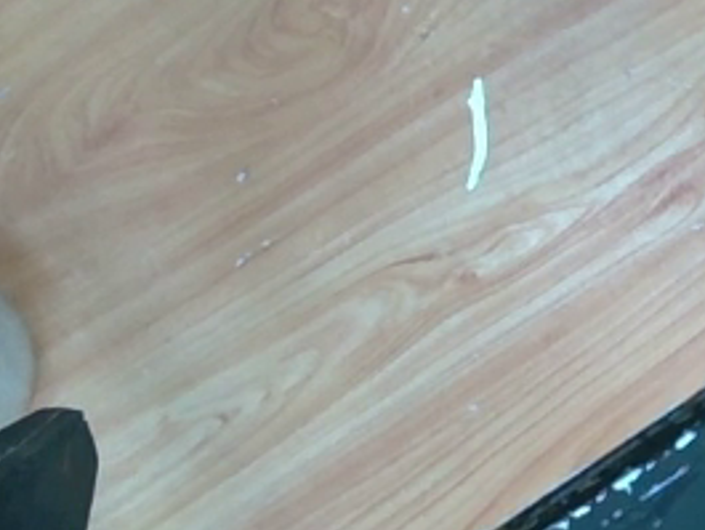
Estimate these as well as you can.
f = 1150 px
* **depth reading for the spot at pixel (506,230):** 0.359 m.
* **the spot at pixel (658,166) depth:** 0.360 m.
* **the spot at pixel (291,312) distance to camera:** 0.358 m.
